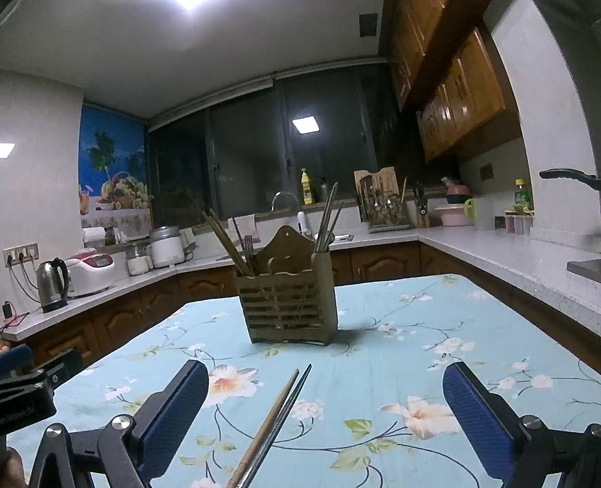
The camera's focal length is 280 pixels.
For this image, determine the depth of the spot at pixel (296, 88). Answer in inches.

84.4 inches

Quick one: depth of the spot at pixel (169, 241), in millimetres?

1957 millimetres

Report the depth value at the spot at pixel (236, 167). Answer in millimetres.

2310 millimetres

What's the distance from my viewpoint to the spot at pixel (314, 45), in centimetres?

177.8 centimetres

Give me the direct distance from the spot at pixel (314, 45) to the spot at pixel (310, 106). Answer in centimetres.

54.1 centimetres

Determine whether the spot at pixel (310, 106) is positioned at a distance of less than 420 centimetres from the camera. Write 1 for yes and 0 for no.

1

